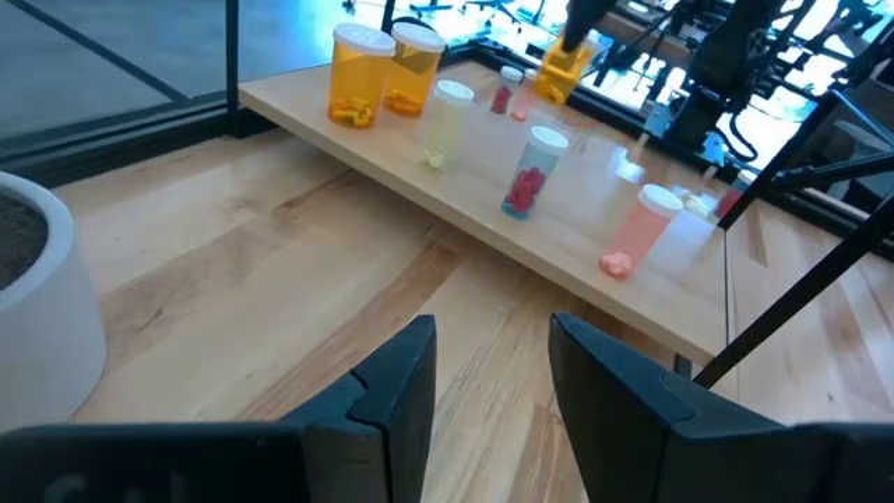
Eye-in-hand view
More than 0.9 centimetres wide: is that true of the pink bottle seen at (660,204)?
Yes.
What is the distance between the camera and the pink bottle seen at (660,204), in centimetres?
About 26.8 centimetres.
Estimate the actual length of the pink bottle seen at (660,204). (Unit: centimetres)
About 6.4 centimetres.
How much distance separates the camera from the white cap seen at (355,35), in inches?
About 12.5 inches.
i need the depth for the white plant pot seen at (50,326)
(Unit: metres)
About 0.156 metres.
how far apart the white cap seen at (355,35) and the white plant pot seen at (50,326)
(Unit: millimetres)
About 252 millimetres.
